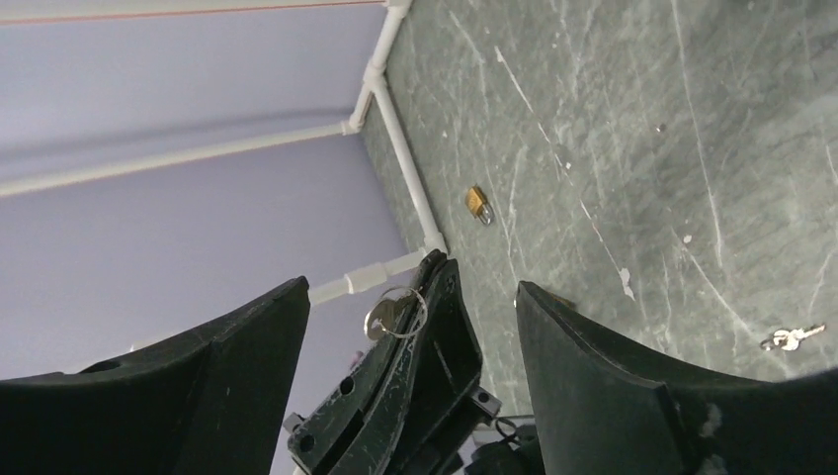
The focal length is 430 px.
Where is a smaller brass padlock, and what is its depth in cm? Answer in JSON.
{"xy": [478, 205], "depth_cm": 61.5}
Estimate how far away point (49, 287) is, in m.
0.72
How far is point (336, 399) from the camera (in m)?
0.21
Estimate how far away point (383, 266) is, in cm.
69.6
